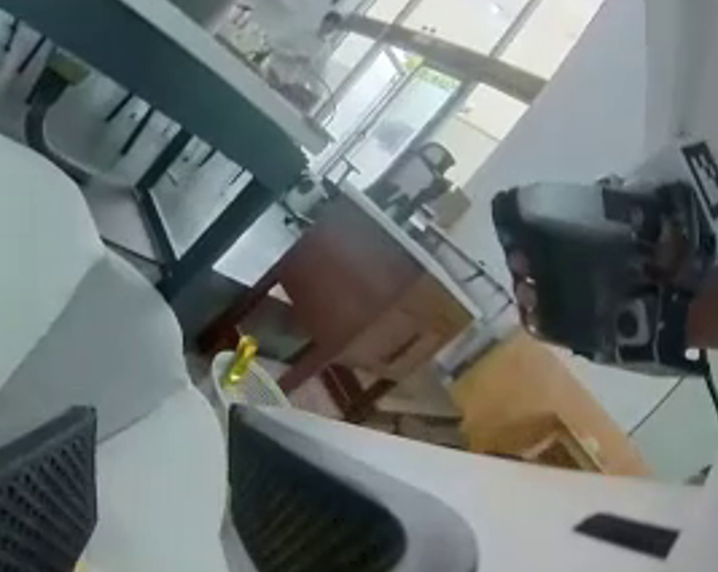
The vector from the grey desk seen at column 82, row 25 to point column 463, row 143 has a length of 5.1 meters.
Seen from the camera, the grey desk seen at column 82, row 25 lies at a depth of 0.3 meters.
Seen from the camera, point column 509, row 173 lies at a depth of 4.3 meters.
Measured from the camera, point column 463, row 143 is 4.9 meters away.
